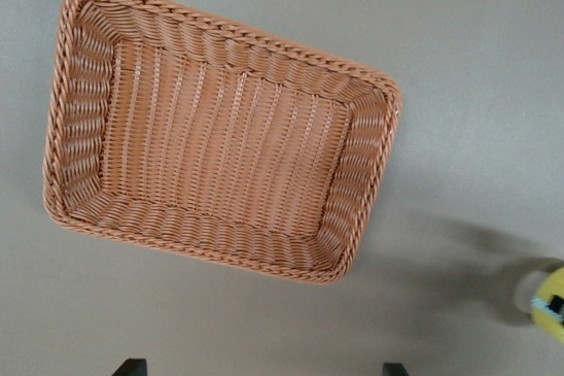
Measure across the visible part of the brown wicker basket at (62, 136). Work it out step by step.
True size ≈ 34.2 cm
Opposite edges: (52, 97), (381, 173)
Size in pixels = sqrt((381 - 52)^2 + (173 - 97)^2) = 338 px
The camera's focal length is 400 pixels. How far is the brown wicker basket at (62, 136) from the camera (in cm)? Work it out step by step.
Depth = focal length * true size / size in pixels = 400 * 34.2 / 338 = 40.5 cm
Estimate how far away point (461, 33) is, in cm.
47.1
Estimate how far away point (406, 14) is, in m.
0.457
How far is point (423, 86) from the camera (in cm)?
48.4
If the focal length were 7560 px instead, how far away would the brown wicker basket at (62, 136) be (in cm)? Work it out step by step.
Depth = focal length * true size / size in pixels = 7560 * 34.2 / 338 = 764.9 cm
